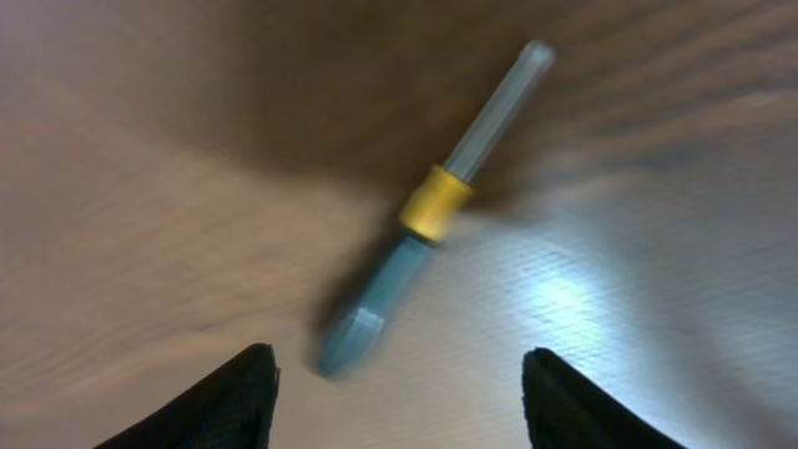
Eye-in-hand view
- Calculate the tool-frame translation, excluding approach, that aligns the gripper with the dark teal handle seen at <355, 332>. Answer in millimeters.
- 18 mm to the left and 39 mm down.
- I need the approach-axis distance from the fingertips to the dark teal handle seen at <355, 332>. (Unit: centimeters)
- Approximately 5.8 cm.
